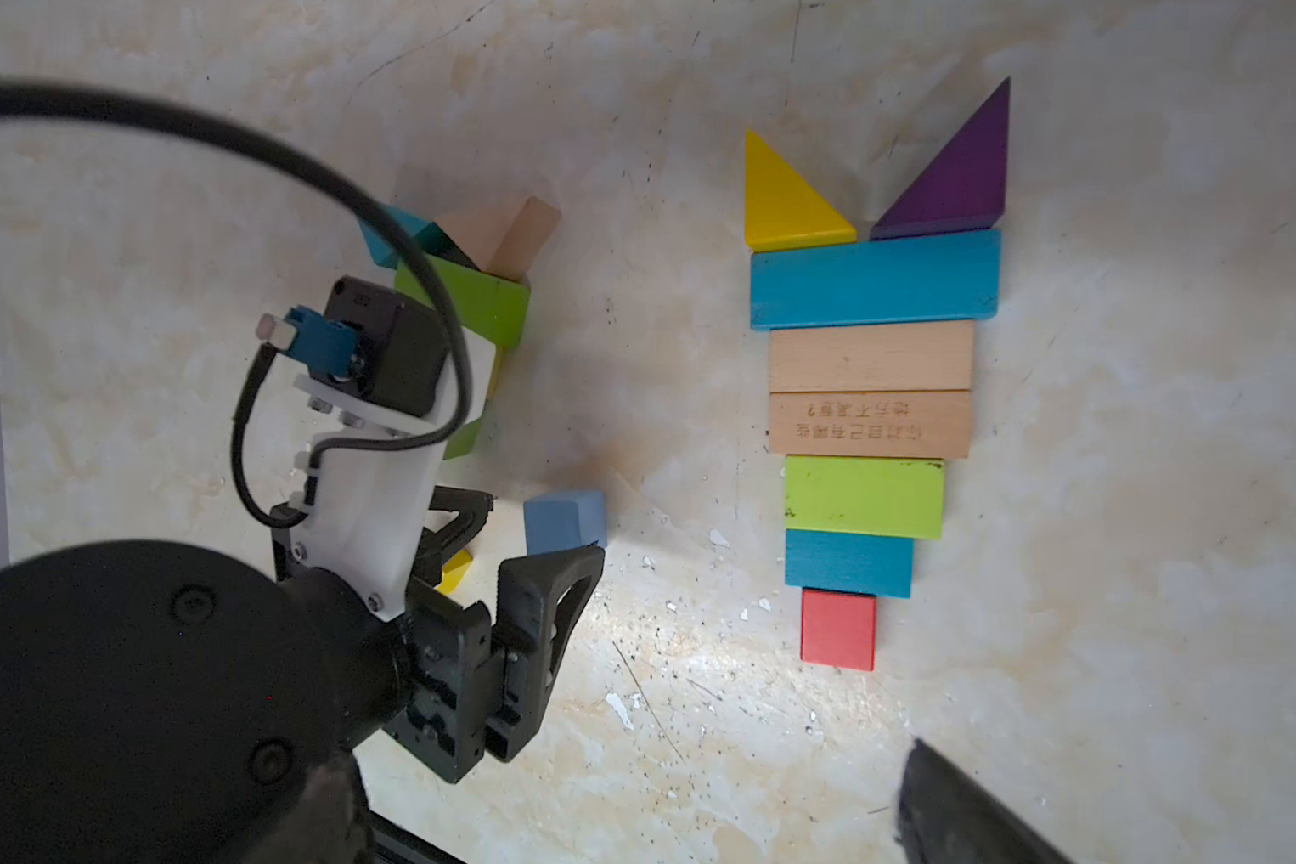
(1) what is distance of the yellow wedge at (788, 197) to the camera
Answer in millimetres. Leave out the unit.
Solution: 220
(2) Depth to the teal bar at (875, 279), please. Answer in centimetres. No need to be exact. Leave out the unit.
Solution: 22
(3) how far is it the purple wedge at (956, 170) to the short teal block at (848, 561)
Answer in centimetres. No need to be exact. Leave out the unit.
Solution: 14
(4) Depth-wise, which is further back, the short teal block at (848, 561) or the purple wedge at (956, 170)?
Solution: short teal block
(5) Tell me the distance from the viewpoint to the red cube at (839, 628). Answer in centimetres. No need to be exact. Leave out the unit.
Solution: 25
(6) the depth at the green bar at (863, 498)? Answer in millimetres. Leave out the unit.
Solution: 235
